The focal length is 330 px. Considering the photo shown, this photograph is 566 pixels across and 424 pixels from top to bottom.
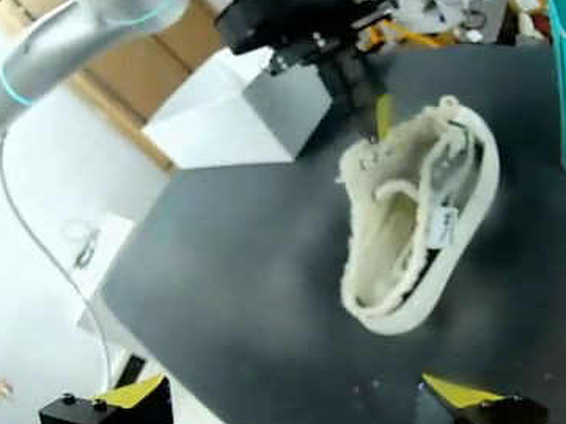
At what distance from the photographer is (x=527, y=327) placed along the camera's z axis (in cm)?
19.8

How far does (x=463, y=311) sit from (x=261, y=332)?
21.1cm

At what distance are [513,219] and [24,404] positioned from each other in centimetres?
200.1

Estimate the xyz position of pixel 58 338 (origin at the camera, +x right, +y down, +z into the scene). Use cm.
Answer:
(-111.5, 56.9, 127.5)

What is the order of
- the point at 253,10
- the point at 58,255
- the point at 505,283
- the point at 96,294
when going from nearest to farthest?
the point at 253,10 → the point at 505,283 → the point at 96,294 → the point at 58,255

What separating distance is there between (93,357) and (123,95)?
1.293 metres

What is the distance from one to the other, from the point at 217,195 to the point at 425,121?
1.295ft

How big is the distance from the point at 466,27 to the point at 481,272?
5.689 feet

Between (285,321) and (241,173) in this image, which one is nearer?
(285,321)

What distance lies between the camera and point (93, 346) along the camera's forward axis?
140.6 cm

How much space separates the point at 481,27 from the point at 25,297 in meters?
2.560

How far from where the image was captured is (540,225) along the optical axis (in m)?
0.241

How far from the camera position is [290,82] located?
499 millimetres

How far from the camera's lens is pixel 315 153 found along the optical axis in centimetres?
50.5

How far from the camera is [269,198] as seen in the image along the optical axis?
494 mm

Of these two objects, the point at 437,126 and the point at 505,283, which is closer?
the point at 505,283

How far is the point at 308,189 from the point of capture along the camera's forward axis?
457 millimetres

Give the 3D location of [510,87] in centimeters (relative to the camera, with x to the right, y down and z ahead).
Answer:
(31.4, -19.2, 36.7)

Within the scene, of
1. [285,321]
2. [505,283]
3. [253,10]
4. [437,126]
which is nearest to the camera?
[253,10]

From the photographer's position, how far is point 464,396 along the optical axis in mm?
77

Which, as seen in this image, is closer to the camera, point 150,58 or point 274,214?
point 274,214

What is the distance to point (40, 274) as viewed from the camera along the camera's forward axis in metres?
1.212

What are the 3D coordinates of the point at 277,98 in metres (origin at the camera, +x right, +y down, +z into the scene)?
(-0.009, -0.174, 0.486)
